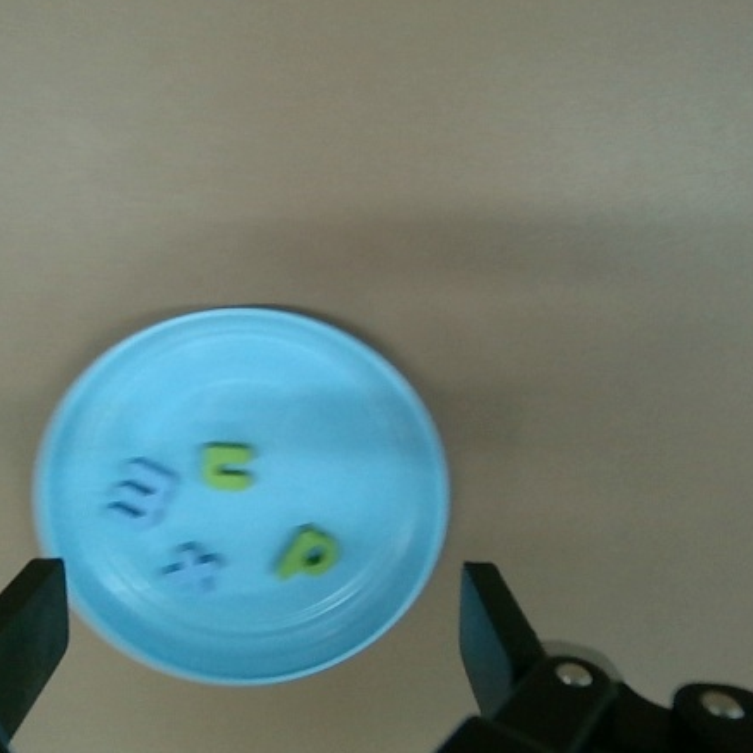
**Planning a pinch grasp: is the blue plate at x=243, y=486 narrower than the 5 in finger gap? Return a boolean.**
false

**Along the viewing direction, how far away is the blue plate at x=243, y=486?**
roughly 13.4 in

